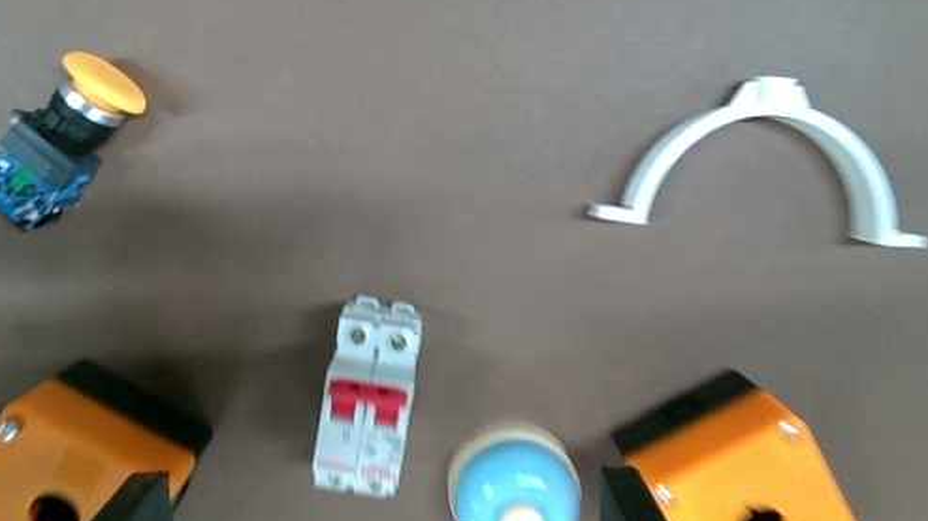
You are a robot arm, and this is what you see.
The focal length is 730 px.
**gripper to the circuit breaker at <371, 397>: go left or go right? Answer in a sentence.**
I'm going with left.

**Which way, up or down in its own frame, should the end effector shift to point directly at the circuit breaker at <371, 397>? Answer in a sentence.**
Shift down.

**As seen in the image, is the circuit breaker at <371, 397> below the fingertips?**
No.

